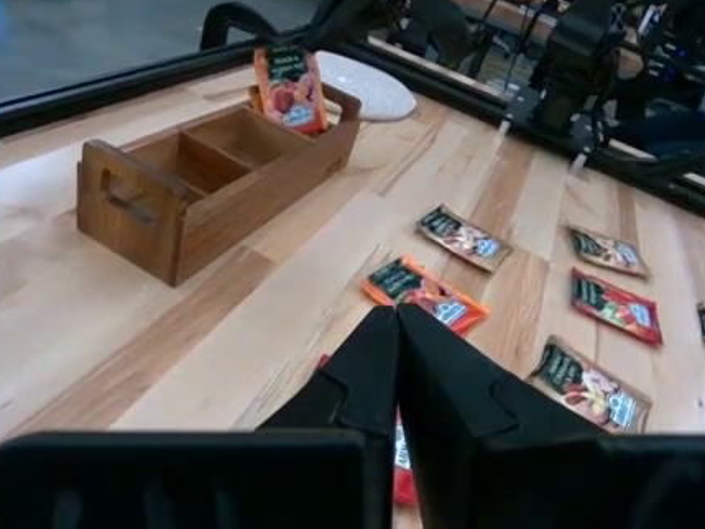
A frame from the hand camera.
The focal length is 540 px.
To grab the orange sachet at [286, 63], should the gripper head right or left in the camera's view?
left
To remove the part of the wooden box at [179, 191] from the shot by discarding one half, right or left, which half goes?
left
